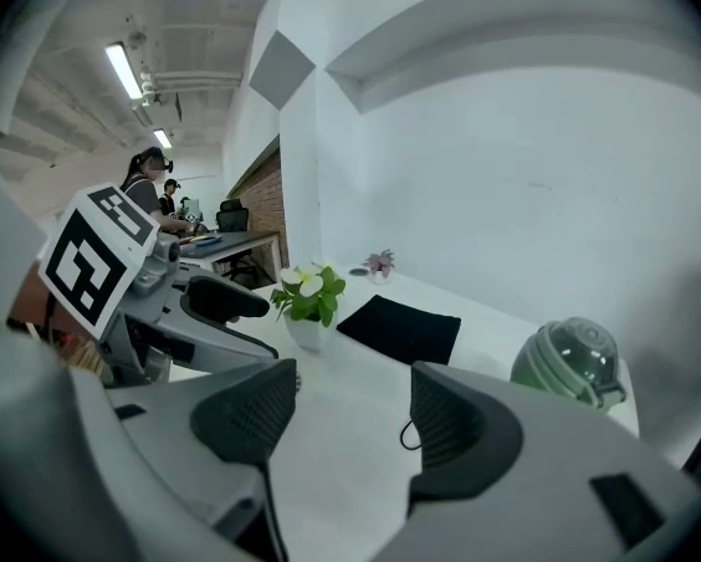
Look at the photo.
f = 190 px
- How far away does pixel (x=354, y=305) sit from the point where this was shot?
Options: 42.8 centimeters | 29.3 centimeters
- 42.8 centimeters
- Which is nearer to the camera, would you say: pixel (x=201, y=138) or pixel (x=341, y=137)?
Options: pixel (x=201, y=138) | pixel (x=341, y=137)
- pixel (x=341, y=137)
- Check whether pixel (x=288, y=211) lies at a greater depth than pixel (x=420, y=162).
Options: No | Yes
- Yes
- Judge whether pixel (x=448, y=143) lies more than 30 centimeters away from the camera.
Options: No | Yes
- Yes
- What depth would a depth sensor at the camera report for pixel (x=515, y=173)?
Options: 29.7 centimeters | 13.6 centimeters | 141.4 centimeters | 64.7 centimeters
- 29.7 centimeters
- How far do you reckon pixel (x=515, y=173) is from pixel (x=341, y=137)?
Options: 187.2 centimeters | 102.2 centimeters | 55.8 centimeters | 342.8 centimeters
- 55.8 centimeters
